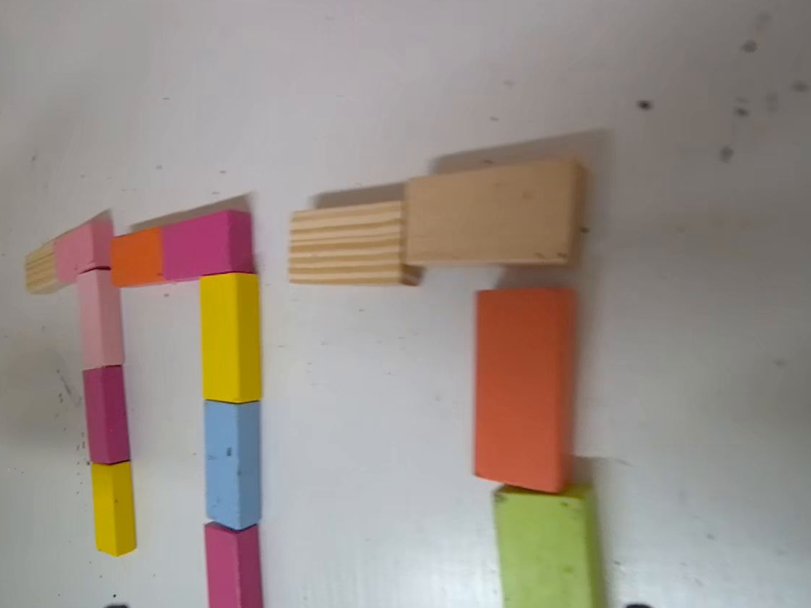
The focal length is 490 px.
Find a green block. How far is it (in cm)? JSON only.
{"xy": [553, 588], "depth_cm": 15.5}
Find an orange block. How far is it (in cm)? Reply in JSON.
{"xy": [520, 384], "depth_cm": 15.7}
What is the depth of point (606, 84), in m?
0.152
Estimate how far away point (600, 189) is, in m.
0.155
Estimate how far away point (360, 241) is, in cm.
19.1
